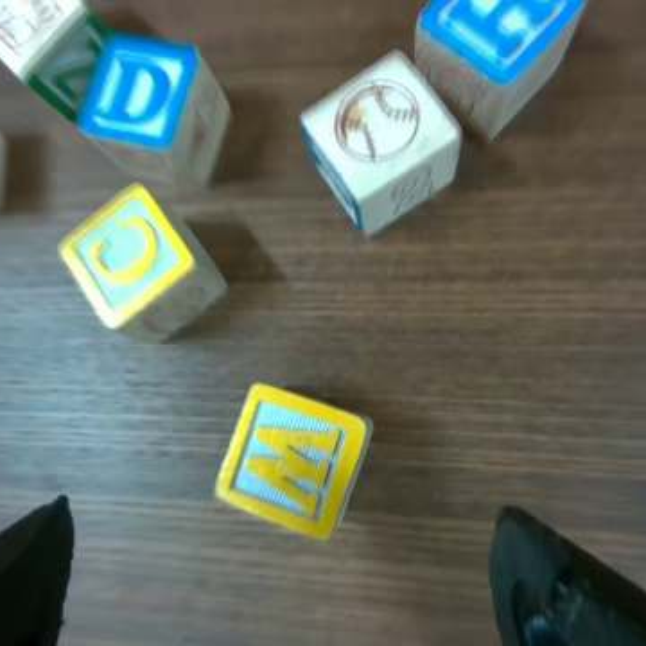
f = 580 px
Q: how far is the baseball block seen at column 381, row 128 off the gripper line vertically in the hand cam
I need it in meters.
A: up: 0.055 m
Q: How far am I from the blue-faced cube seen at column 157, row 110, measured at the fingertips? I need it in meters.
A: around 0.116 m
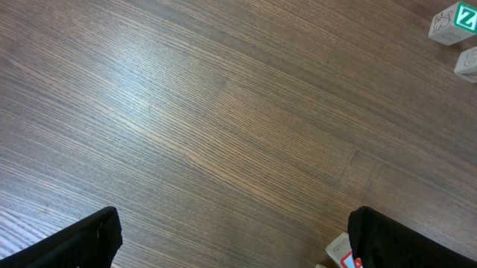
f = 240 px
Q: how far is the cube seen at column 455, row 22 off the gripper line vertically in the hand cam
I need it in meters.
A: up: 0.067 m
